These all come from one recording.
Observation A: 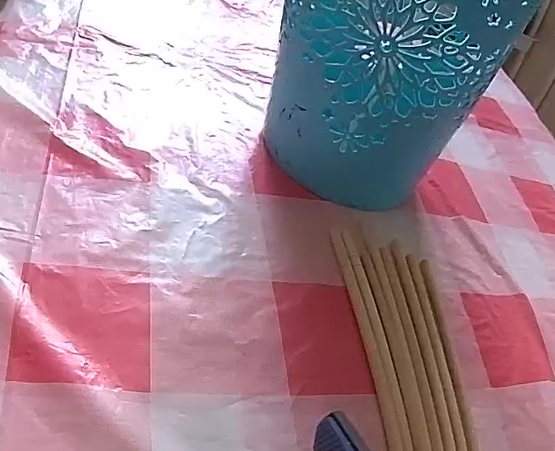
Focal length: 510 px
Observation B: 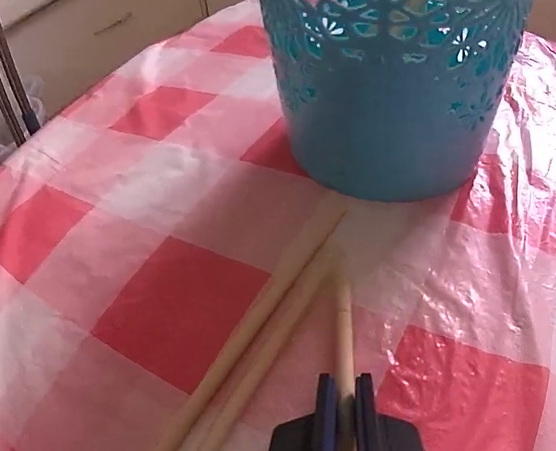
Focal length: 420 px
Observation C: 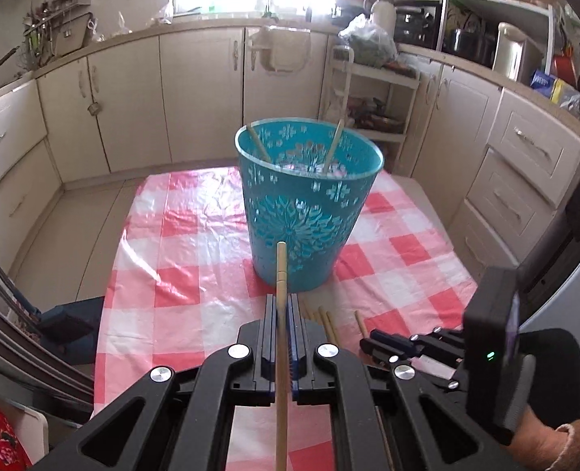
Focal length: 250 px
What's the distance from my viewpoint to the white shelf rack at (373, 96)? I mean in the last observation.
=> 119.5 cm
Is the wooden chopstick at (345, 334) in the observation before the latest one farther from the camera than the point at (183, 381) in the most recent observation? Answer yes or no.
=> Yes
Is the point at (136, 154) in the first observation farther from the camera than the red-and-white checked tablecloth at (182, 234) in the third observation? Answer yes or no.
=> No
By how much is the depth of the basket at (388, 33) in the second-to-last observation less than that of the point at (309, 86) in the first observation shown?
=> 14.7 cm
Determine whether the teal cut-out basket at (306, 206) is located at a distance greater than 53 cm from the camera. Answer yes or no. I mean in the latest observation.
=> No
